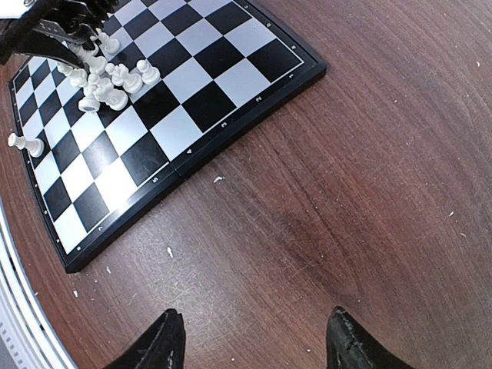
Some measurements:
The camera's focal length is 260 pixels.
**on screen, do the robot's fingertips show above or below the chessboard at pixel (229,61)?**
below

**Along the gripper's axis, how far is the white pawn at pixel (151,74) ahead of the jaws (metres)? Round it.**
0.15

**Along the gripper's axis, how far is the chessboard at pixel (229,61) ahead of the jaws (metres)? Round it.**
0.15

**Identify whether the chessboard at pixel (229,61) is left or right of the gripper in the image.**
left

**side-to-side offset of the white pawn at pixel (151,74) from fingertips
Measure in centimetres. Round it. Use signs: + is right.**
-8

